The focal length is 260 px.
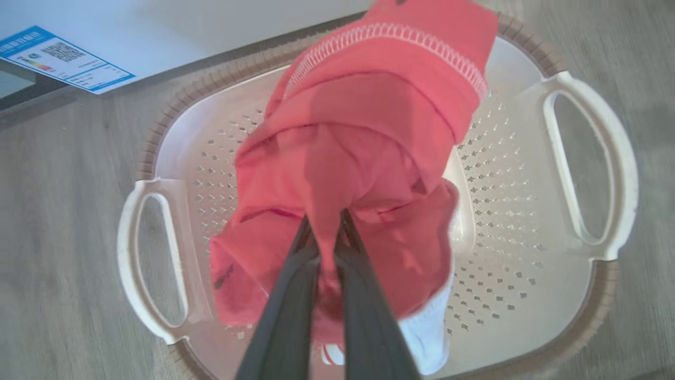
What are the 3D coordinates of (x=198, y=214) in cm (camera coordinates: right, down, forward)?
(-12.4, 2.7, 23.3)

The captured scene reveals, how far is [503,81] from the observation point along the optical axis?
17.8 cm

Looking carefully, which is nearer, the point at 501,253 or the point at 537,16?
the point at 501,253

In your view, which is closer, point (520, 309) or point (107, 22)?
point (520, 309)

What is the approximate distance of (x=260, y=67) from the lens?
192 mm

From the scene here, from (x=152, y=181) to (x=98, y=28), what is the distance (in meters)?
0.171

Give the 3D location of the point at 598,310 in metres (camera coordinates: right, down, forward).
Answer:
(0.150, 0.073, 0.140)

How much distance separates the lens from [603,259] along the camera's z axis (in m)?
0.141

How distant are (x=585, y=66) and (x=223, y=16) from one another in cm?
42.2

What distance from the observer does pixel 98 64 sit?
28.4cm

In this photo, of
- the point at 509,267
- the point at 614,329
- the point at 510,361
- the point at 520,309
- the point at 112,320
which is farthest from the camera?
the point at 112,320

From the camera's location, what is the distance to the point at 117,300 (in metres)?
0.354

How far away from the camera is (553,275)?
0.168m

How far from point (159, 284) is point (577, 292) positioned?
438mm

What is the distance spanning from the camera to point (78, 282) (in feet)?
1.198

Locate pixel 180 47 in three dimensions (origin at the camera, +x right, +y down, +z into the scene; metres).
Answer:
(-0.175, -0.153, 0.286)

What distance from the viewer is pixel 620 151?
4.85 inches

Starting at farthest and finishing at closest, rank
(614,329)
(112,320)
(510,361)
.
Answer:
1. (112,320)
2. (614,329)
3. (510,361)

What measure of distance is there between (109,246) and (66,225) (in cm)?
8.8

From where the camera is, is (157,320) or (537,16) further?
(537,16)

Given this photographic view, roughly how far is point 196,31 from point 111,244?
316 mm

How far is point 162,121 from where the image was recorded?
0.198m

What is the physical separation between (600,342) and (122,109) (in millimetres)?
694
